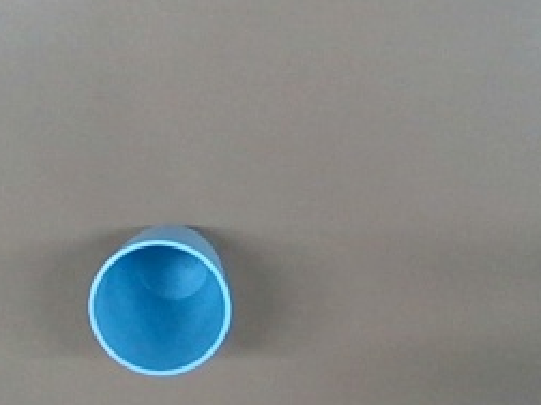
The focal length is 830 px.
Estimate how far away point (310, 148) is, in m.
0.546
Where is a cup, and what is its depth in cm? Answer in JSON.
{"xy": [157, 296], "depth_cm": 55.6}
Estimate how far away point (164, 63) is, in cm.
53.8
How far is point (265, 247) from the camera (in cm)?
56.0
